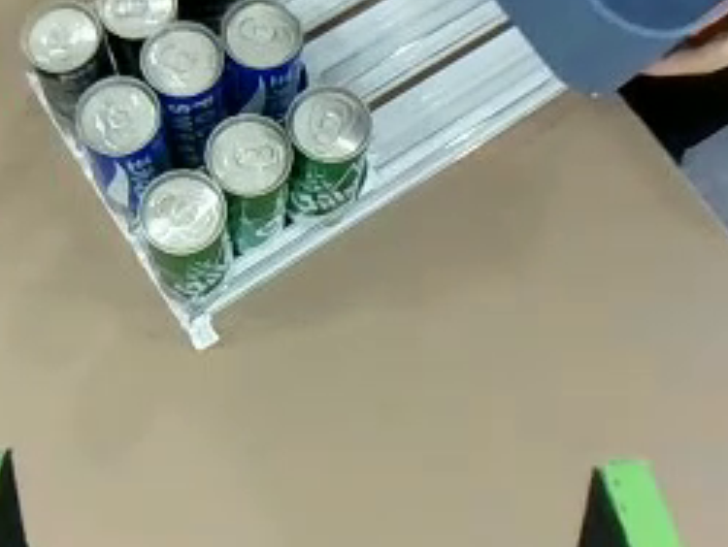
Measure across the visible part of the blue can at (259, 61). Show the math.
Actual size ~ 4.5 cm
Edge pixels: (228, 61), (301, 61)
Size in pixels = 301 - 228 = 73 px
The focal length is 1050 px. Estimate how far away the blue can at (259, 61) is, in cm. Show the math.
Depth = focal length * actual size / size in pixels = 1050 * 4.5 / 73 = 64.7 cm
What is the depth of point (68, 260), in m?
0.742
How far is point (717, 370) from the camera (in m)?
0.717
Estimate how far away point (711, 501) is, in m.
0.684
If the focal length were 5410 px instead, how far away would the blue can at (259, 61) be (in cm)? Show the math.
Depth = focal length * actual size / size in pixels = 5410 * 4.5 / 73 = 333.5 cm
